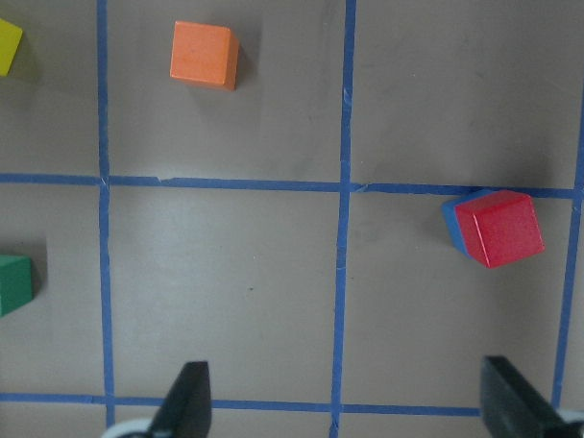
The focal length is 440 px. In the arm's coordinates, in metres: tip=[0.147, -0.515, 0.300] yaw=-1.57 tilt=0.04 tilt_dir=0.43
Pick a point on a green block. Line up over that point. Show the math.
Green block: at (15, 275)
Where the gripper would land: (326, 246)
Offset right in the image ≈ -0.312 m
Offset up in the image ≈ -0.021 m
Image right, in the arm's axes = (cos(yaw), sin(yaw)) = (cos(-1.57), sin(-1.57)) = (0.001, -1.000)
Image up, in the arm's axes = (-sin(yaw), cos(yaw)) = (1.000, 0.001)
Move = offset right * image right + offset up * image up = -0.312 * (0.001, -1.000) + (-0.021) * (1.000, 0.001) = (-0.021, 0.312) m
Goal = tip + move = (0.147, -0.515) + (-0.021, 0.312) = (0.126, -0.203) m
Distance to move = sqrt((-0.021)^2 + 0.312^2) = 0.313 m
Lined up before the move (within 0.02 m)? 0.313 >= 0.02, so no
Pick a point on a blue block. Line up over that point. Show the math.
Blue block: at (449, 206)
Where the gripper would land: (326, 246)
Offset right in the image ≈ 0.118 m
Offset up in the image ≈ 0.041 m
Image right, in the arm's axes = (cos(yaw), sin(yaw)) = (cos(-1.57), sin(-1.57)) = (0.001, -1.000)
Image up, in the arm's axes = (-sin(yaw), cos(yaw)) = (1.000, 0.001)
Move = offset right * image right + offset up * image up = 0.118 * (0.001, -1.000) + 0.041 * (1.000, 0.001) = (0.041, -0.118) m
Goal = tip + move = (0.147, -0.515) + (0.041, -0.118) = (0.188, -0.633) m
Distance to move = sqrt(0.041^2 + (-0.118)^2) = 0.125 m
Lined up before the move (within 0.02 m)? 0.125 >= 0.02, so no
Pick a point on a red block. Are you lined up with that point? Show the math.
Red block: at (498, 222)
Where the gripper would land: (326, 246)
Offset right in the image ≈ 0.138 m
Offset up in the image ≈ 0.032 m
Image right, in the arm's axes = (cos(yaw), sin(yaw)) = (cos(-1.57), sin(-1.57)) = (0.001, -1.000)
Image up, in the arm's axes = (-sin(yaw), cos(yaw)) = (1.000, 0.001)
Move = offset right * image right + offset up * image up = 0.138 * (0.001, -1.000) + 0.032 * (1.000, 0.001) = (0.032, -0.138) m
Goal = tip + move = (0.147, -0.515) + (0.032, -0.138) = (0.179, -0.653) m
Distance to move = sqrt(0.032^2 + (-0.138)^2) = 0.142 m
Lined up (within 0.02 m)? 0.142 >= 0.02, so no
